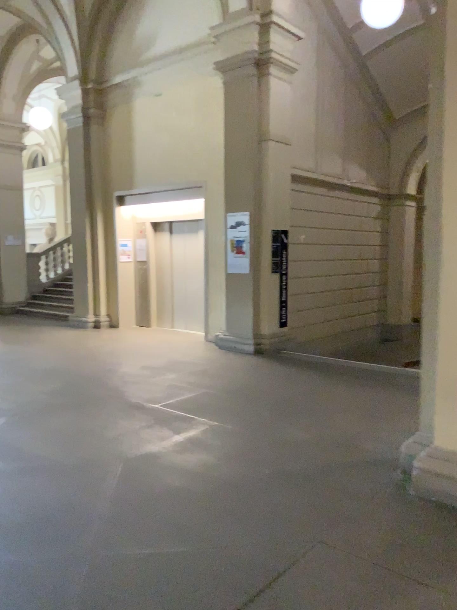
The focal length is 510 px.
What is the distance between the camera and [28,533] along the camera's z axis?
264 cm

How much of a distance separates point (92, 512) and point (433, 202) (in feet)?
8.89

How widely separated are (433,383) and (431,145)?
4.89 feet

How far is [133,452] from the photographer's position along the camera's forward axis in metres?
3.71

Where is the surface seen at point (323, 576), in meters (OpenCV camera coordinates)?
(0.43, 1.23, 2.29)

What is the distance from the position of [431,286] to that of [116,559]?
2323 millimetres

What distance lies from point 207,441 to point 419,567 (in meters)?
1.91

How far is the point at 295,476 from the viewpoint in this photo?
10.8 feet

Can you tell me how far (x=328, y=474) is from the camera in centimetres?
333

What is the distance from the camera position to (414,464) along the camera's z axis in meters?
3.10

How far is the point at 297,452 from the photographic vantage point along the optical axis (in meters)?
3.69

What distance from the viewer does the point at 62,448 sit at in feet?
12.5

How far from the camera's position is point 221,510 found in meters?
2.88

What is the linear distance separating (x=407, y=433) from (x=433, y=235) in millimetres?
1776

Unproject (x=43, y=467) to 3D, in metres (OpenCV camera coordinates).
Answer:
(-1.28, 1.12, 3.48)

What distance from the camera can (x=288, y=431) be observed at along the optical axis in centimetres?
414

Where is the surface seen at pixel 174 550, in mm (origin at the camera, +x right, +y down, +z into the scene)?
(-274, 1217, 2498)
